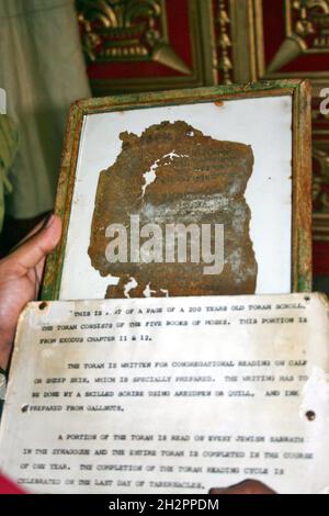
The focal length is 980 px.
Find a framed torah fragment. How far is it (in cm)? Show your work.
Pixel: (185, 194)
Endpoints: (65, 227), (308, 159)
Size in pixels = √((308 - 65)² + (227 - 159)²) = 252 px
Actual size ≈ 17.5 cm
Depth = focal length · actual size / size in pixels = 980 · 17.5 / 252 = 68.1 cm
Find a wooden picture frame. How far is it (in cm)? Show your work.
Pixel: (235, 122)
Endpoints: (57, 199), (309, 148)
Size in pixels = √((309 - 57)² + (199 - 148)²) = 257 px
Actual size ≈ 17.9 cm
Depth = focal length · actual size / size in pixels = 980 · 17.9 / 257 = 68.3 cm
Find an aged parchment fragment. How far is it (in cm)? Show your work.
Pixel: (177, 198)
Endpoints: (172, 123), (181, 294)
Size in pixels = √((181 - 172)² + (294 - 123)²) = 171 px
Actual size ≈ 11.9 cm
Depth = focal length · actual size / size in pixels = 980 · 11.9 / 171 = 68.2 cm
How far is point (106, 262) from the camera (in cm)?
68.4
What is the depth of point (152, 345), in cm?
64.0
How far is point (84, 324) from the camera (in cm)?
65.7
